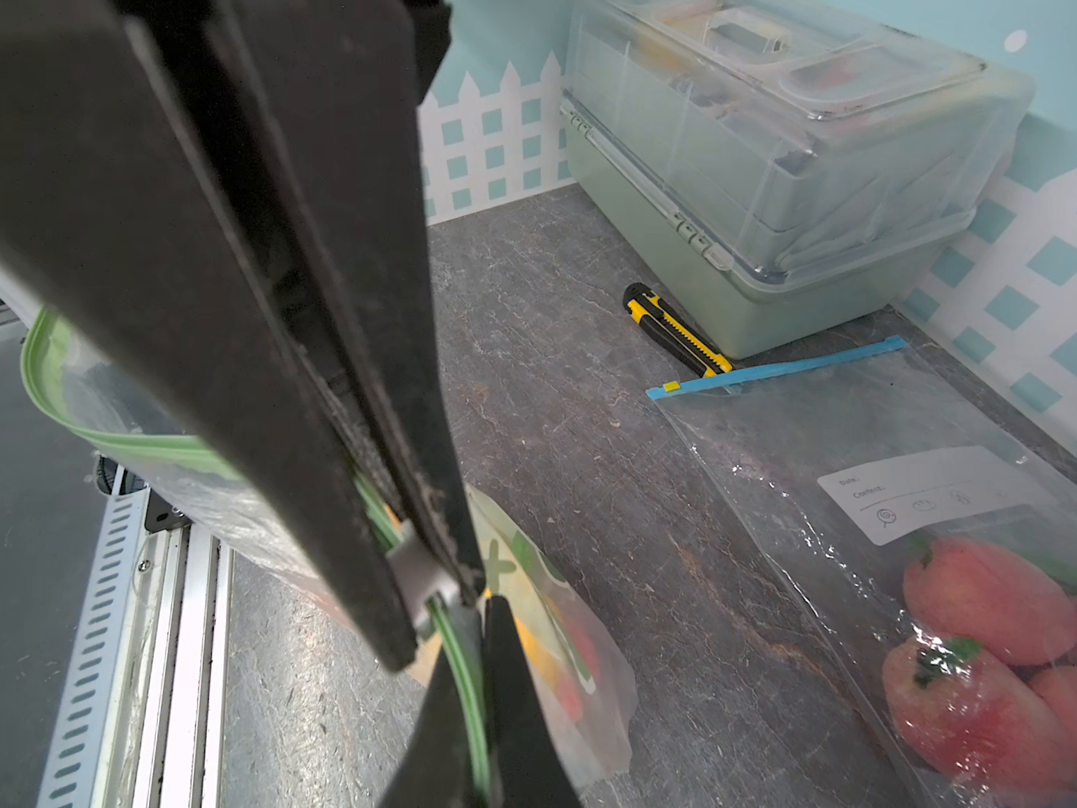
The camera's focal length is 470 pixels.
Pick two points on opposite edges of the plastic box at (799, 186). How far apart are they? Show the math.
Physical span ~ 42.5 cm
Edges: (563, 106), (946, 237)
Span in pixels = sqrt((946 - 563)**2 + (237 - 106)**2) = 405 px
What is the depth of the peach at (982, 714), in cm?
25.0
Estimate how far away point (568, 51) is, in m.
0.61
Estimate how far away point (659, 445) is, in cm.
43.8
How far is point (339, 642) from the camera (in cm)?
36.7
